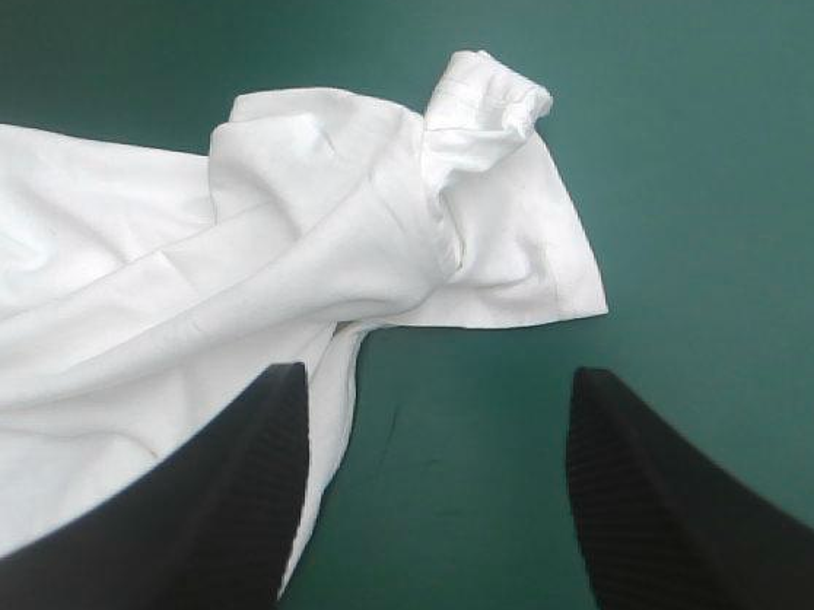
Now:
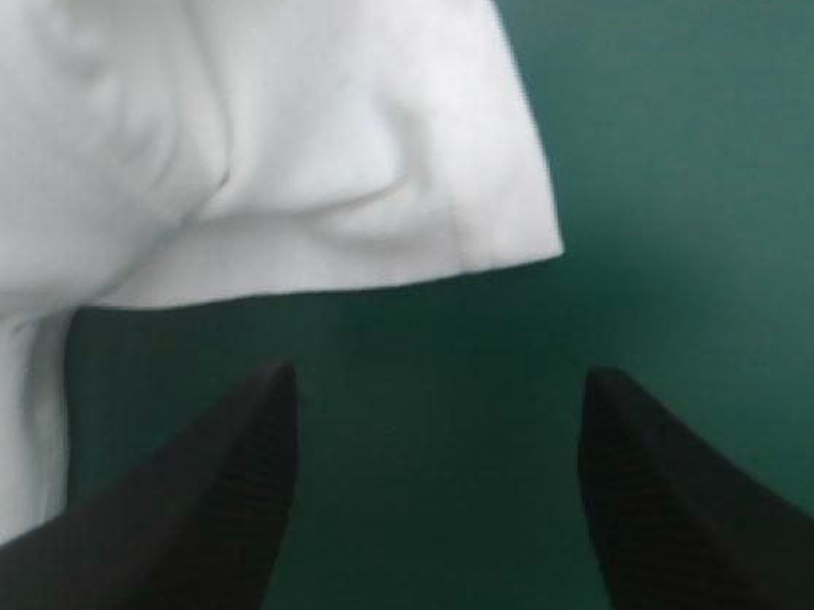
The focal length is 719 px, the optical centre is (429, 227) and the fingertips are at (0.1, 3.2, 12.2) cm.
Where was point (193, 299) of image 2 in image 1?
[433, 324]
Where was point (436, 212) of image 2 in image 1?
[548, 288]
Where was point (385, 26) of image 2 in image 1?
[522, 207]
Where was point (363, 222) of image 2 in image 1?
[512, 293]
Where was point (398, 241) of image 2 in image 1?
[528, 302]
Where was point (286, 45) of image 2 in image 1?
[480, 210]
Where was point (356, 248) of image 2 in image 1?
[507, 306]
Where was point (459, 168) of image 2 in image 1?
[558, 269]
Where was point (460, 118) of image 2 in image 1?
[557, 247]
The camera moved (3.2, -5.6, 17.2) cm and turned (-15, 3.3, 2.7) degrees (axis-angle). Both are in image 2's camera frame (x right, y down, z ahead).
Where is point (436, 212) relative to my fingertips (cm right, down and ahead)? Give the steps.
Same point in image 1: (548, 288)
Lens distortion: small
Without the rotation = (548, 288) rotated by (15, -3.3, -2.7) degrees = (505, 94)
Parallax in y = 94 − 212 = -118 px
Pixels from centre = 94 − 227 = -133 px
Depth = (focal length × move down − pixels from centre × move ahead) ÷ parallax = (719 × (-5.6) − (-133) × 17.2) ÷ (-118) = (-4026.4 − (-2287.6)) ÷ (-118) = -1738.8 ÷ (-118) = 14.7 cm
Right of the camera = (x − centre x) × depth ÷ focal length = (436 − 429) × 14.7 ÷ 719 = 0.1 cm
Down from the camera = (y − centre y) × depth ÷ focal length = (212 − 227) × 14.7 ÷ 719 = -0.3 cm
From the fingertips = (right, down, depth) − fingertips = (0.1, -0.3, 14.7) − (0.1, 3.2, 12.2) = (0.0, -3.5, 2.5) cm
If I closed now, would that point be between the fingertips? no
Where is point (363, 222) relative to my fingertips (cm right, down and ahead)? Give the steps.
Same point in image 1: (512, 293)
Lens distortion: small
Without the rotation = (512, 293) rotated by (15, -3.3, -2.7) degrees = (469, 100)
Parallax in y = 100 − 222 = -122 px
Pixels from centre = 100 − 227 = -127 px
Depth = (focal length × move down − pixels from centre × move ahead) ÷ parallax = (719 × (-5.6) − (-127) × 17.2) ÷ (-122) = (-4026.4 − (-2184.4)) ÷ (-122) = -1842 ÷ (-122) = 15.1 cm
Right of the camera = (x − centre x) × depth ÷ focal length = (363 − 429) × 15.1 ÷ 719 = -1.4 cm
Down from the camera = (y − centre y) × depth ÷ focal length = (222 − 227) × 15.1 ÷ 719 = -0.1 cm
From the fingertips = (right, down, depth) − fingertips = (-1.4, -0.1, 15.1) − (0.1, 3.2, 12.2) = (-1.5, -3.3, 2.9) cm
If I closed now, would that point be between the fingertips? no
